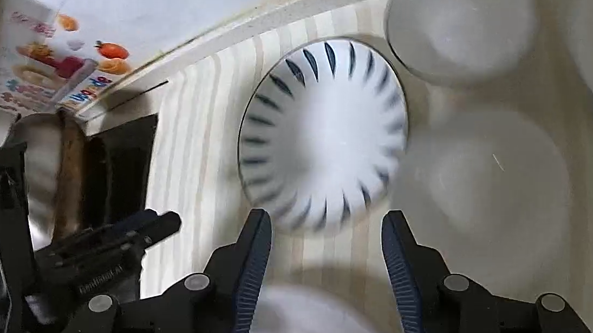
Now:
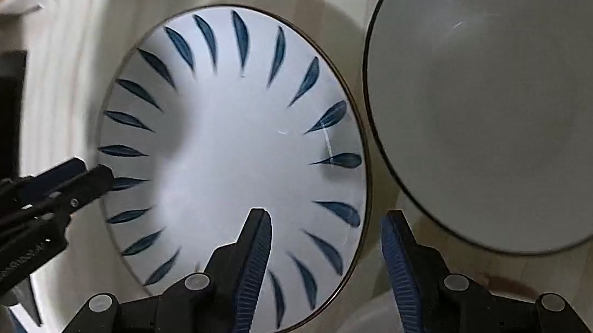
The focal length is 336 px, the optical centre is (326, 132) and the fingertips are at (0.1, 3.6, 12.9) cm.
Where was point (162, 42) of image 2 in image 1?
[283, 72]
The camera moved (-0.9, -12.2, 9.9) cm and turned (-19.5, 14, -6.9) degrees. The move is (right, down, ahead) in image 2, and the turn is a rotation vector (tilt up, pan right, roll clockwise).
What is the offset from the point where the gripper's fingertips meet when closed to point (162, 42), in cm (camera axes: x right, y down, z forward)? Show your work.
In image 1: (283, 72)
Lens distortion: significant, but it mostly cancels in the depth
With the camera's turn undone = (283, 72) rotated by (19.5, -14, 6.9) degrees = (199, -80)
Disparity in y = -80 - 42 = -122 px
Pixels from centre = -80 - 132 = -212 px
Depth = (focal length * move down - pixels from centre * move ahead) / disparity = (336 * (-12.2) - (-212) * 9.9) / (-122) = (-4099.2 - (-2098.8)) / (-122) = -2000.4 / (-122) = 16.4 cm
Right of the camera: about -9.0 cm
Down from the camera: about -4.9 cm
From the fingertips = (right, down, depth) - fingertips = (-9.0, -4.9, 16.4) - (0.1, 3.6, 12.9) = (-9.1, -8.5, 3.5) cm
Between the fingers? no
